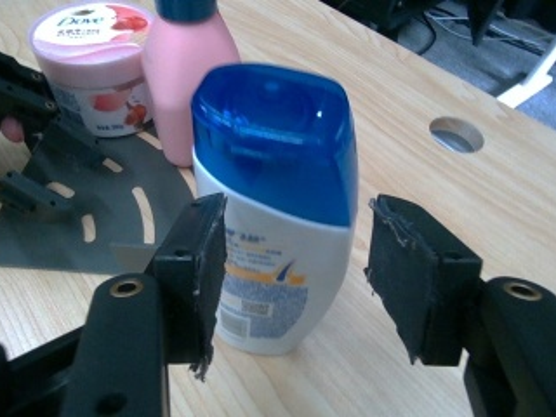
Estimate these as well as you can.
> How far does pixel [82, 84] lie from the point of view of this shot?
27 centimeters
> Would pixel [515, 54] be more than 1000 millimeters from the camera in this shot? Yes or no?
yes
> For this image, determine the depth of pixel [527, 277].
27 centimeters
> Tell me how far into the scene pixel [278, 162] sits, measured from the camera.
10 centimeters
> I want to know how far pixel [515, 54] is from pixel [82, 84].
192 centimeters
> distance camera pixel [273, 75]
10 centimeters
